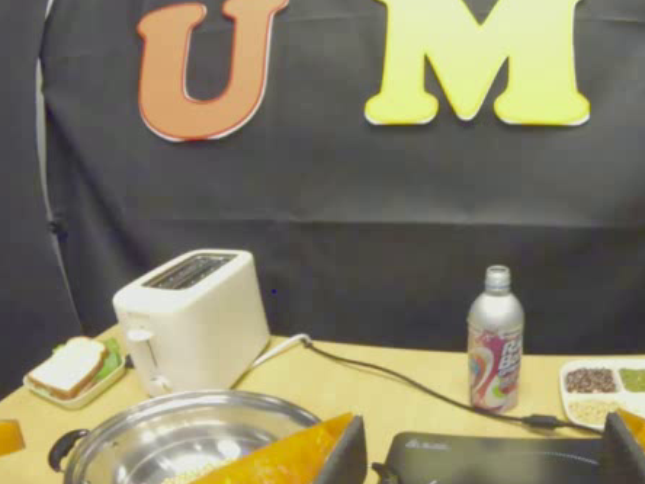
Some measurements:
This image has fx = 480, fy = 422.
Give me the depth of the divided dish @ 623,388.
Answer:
approx. 473 mm
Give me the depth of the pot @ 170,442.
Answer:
approx. 462 mm
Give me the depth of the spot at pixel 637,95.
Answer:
approx. 579 mm
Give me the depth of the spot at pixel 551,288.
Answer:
approx. 701 mm
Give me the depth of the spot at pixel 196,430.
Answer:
approx. 473 mm
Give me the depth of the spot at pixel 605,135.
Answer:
approx. 616 mm
